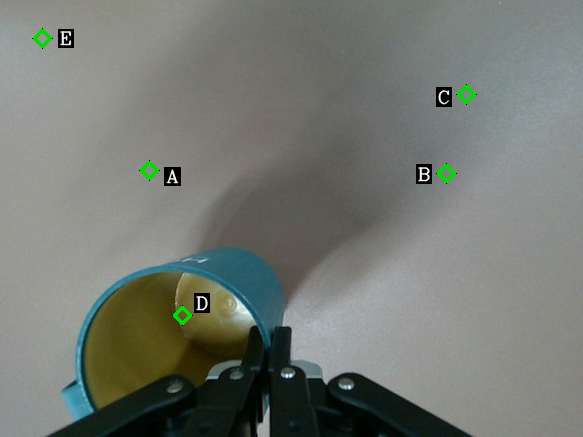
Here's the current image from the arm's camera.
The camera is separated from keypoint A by 258mm.
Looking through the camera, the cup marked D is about 222mm away.
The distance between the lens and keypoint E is 265mm.
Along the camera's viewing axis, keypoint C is 243mm out.
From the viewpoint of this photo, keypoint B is 243mm away.
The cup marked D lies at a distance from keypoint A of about 109mm.
